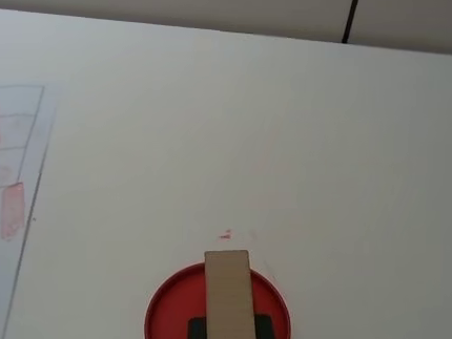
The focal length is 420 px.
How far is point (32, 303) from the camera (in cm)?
20.3
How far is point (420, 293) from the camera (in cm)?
21.0
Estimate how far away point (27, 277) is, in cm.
21.1
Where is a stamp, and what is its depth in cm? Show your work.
Pixel: (228, 309)
Edges: (206, 317), (253, 314)
Size in the image = sqrt((253 - 206)^2 + (317 - 314)^2) = 47 px
Real size ≈ 1.9 cm
Distance = focal length * real size / size in the image = 420 * 1.9 / 47 = 17.0 cm
